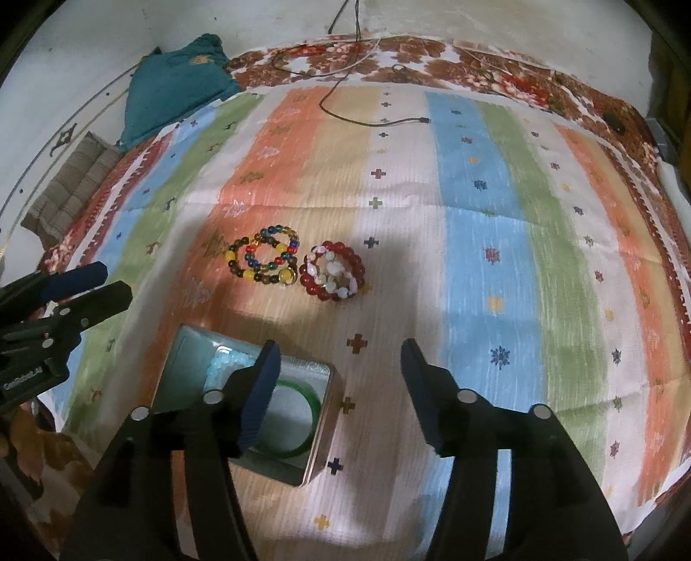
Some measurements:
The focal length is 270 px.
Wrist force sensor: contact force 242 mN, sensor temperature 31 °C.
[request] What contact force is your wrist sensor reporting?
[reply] My wrist sensor is reporting a contact force of 242 mN.
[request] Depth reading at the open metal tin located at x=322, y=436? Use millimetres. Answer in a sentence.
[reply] In camera coordinates, the open metal tin located at x=322, y=436 has a depth of 152mm.
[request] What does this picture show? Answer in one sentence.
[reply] It shows black gripper jaws above a striped cloth that has beaded bracelets and an open metal container on it.
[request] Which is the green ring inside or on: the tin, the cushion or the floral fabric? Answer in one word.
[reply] Tin
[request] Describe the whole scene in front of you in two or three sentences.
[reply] A colourful striped cloth with small woven motifs is spread over a flat surface, with a floral fabric behind it and cushions at the left. Colourful beaded bracelets and an open container rest on the cloth, and a dark cable lies across its far end. Black gripper jaws reach in from the bottom of the view, and another black device is visible at the left edge.
